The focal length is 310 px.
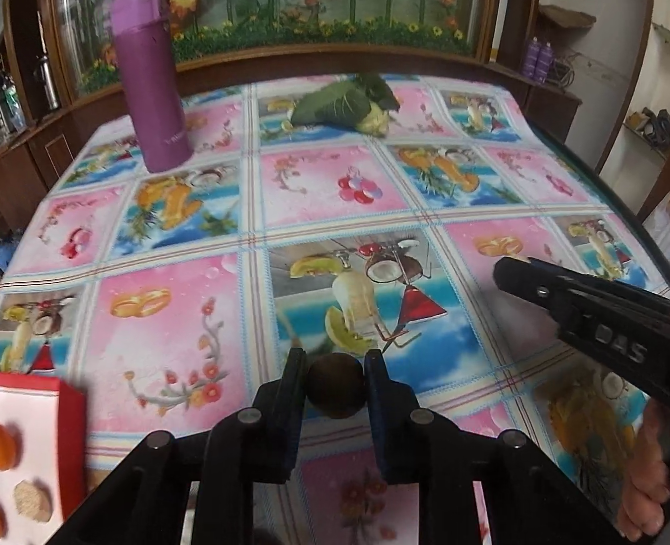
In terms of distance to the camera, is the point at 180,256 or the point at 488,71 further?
the point at 488,71

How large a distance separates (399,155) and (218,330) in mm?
270

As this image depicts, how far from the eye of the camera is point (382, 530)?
112mm

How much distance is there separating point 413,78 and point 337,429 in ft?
1.721

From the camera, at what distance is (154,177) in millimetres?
302

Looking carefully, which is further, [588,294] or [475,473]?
[588,294]

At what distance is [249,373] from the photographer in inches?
6.59

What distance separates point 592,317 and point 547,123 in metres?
1.611

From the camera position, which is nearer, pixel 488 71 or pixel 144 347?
pixel 144 347

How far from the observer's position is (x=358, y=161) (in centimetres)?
31.5

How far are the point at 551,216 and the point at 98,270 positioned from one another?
1.492 ft

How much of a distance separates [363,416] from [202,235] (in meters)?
0.186

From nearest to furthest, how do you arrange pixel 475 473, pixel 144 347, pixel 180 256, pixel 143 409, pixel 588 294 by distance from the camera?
pixel 475 473 < pixel 588 294 < pixel 143 409 < pixel 144 347 < pixel 180 256

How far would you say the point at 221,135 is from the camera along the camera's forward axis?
36.2cm

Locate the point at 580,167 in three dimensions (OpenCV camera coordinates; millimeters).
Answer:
(413, -180, 376)

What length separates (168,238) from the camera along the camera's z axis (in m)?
0.236

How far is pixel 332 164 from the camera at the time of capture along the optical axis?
0.311 m

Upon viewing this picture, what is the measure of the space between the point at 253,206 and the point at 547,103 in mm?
1529

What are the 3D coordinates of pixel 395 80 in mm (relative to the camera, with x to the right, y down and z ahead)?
(99, -317, 431)

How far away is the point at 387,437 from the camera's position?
0.073 m

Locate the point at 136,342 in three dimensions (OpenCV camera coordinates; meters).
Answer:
(-0.135, 0.047, 0.174)

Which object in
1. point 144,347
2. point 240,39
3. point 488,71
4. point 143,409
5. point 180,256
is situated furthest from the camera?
point 488,71

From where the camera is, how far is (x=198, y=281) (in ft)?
0.684
